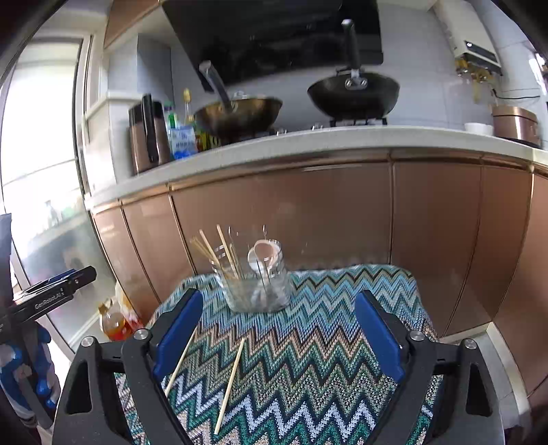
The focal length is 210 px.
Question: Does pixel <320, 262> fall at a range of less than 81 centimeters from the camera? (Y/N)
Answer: Y.

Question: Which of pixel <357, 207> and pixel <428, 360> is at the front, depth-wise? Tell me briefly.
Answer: The closer one is pixel <428, 360>.

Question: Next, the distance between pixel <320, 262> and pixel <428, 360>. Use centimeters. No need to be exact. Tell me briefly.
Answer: Around 48 centimeters.

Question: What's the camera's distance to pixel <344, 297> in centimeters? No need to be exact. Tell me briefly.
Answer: It's 40 centimeters away.

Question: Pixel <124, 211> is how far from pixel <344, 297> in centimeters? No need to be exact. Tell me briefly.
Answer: My estimate is 73 centimeters.

